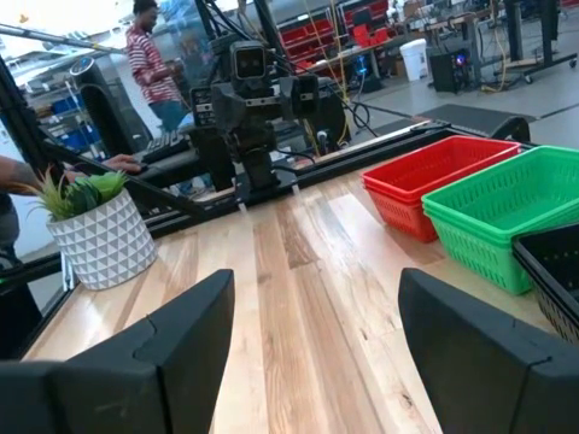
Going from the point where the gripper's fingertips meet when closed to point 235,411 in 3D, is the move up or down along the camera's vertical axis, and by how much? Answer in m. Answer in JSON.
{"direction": "down", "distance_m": 0.140}

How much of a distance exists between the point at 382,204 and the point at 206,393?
0.46 meters

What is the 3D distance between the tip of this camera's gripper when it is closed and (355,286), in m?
0.33

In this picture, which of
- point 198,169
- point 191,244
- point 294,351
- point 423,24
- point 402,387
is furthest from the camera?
point 423,24

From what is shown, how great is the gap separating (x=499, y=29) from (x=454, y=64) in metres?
0.62

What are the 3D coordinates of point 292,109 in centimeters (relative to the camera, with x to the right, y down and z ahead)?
(0.4, -15.6, 56.7)

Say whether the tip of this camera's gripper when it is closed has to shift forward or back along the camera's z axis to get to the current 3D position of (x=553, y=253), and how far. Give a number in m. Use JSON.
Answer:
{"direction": "forward", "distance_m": 0.188}

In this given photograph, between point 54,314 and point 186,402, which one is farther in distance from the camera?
point 54,314

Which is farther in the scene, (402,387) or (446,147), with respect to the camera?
(446,147)

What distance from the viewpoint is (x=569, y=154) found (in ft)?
1.29

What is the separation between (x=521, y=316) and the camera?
32.0 centimetres

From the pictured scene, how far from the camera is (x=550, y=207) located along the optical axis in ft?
1.39

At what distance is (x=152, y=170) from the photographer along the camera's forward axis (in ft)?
3.42

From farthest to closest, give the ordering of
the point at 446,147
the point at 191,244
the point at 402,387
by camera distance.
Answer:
the point at 191,244 → the point at 446,147 → the point at 402,387

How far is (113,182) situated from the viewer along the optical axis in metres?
0.61

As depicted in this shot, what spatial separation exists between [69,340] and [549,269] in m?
0.54

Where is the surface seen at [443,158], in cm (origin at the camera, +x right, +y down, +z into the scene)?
(21.6, -8.2, 55.5)

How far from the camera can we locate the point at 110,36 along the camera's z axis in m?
3.55

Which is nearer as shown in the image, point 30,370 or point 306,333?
point 30,370

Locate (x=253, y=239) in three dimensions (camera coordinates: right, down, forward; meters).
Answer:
(-0.058, 0.036, 0.632)

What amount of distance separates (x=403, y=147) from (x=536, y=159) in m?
0.36

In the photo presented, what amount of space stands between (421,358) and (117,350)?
0.07 m

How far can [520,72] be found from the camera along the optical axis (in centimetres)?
341.4

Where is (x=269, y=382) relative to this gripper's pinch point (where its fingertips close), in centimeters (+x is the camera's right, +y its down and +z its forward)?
(-2.5, 12.4, 22.5)

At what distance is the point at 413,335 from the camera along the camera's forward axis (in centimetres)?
9.6

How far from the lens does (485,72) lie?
11.818ft

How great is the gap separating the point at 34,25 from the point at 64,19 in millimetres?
258
